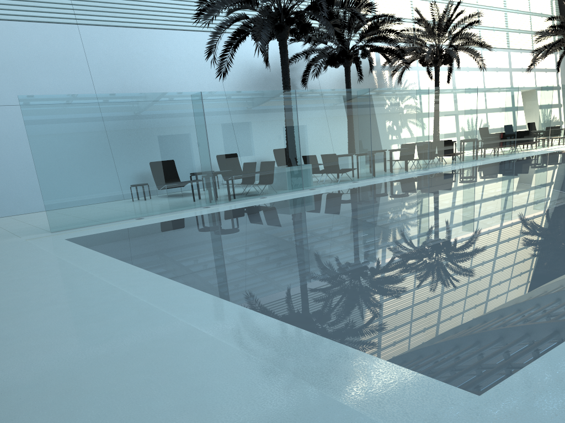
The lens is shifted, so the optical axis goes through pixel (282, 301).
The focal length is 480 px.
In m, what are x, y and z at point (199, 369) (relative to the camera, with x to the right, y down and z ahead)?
(-0.52, 0.43, 2.99)

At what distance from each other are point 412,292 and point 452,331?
0.92 m

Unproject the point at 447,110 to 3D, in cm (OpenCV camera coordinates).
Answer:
(575, -664, 1678)

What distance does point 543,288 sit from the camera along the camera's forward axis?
3941mm

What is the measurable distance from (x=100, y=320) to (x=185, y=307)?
2.36 feet

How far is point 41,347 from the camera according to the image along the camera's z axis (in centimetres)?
362

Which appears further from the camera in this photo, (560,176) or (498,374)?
(560,176)

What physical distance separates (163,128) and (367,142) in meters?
6.64

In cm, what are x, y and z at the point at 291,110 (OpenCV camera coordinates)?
(24, -511, 1292)

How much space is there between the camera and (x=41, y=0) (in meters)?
15.2

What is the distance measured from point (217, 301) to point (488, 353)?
7.93 feet

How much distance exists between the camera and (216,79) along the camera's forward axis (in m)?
18.7

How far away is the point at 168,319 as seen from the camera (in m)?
3.97

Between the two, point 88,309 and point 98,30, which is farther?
point 98,30

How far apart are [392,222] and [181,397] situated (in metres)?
5.73

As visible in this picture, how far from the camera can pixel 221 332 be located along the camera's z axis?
3623 mm

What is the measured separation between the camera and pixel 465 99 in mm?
17261

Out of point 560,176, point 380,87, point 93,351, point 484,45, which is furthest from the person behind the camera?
point 380,87

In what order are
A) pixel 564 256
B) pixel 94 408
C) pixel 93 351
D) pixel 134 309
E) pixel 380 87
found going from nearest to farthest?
1. pixel 94 408
2. pixel 93 351
3. pixel 134 309
4. pixel 564 256
5. pixel 380 87

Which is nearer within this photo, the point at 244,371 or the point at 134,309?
the point at 244,371

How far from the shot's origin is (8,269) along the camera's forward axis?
668 centimetres

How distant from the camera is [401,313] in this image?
146 inches

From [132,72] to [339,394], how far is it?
57.4 feet
